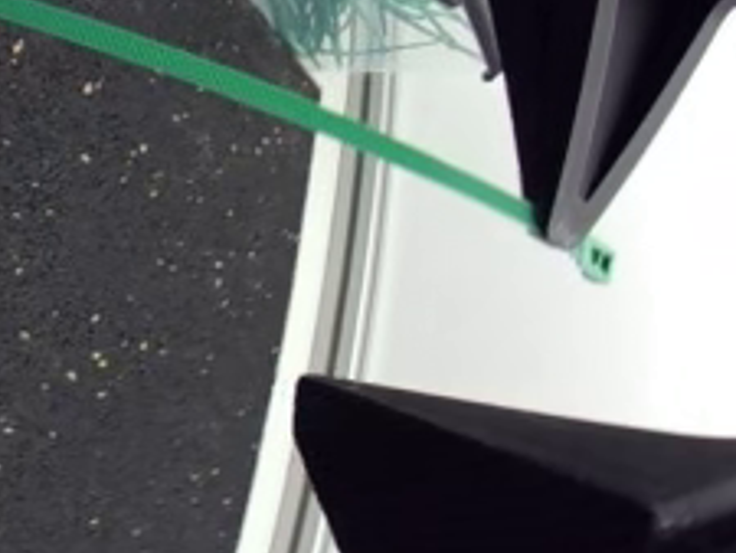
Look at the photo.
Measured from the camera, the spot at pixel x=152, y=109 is 395 millimetres away.
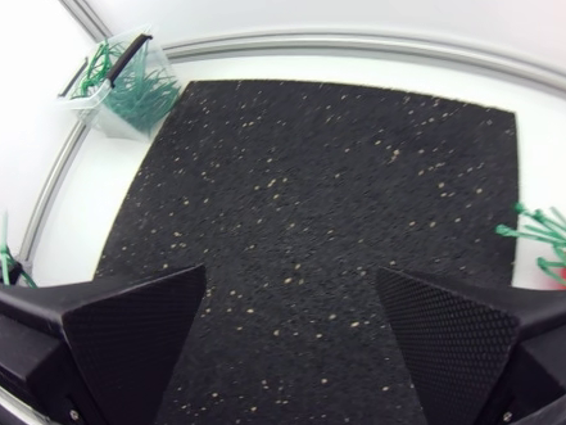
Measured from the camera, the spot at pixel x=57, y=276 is 504 millimetres away.
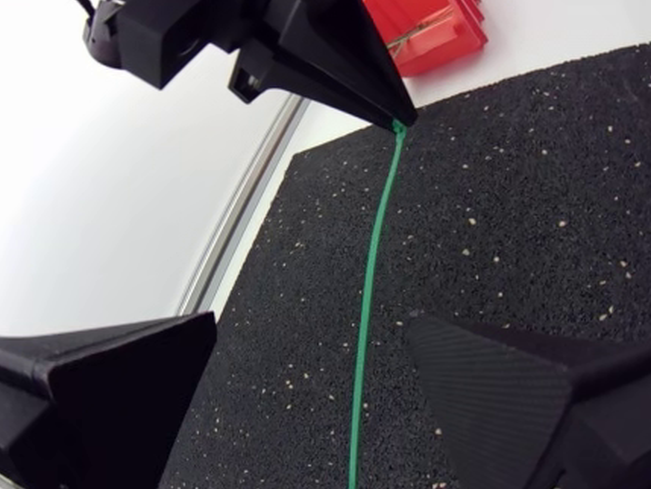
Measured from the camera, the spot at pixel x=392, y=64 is 153 millimetres away.
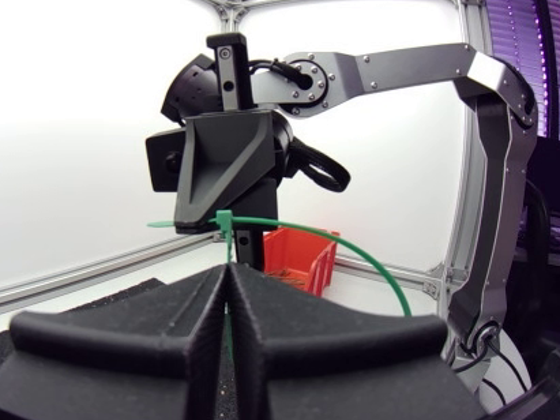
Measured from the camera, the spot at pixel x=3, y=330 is 335 millimetres away.
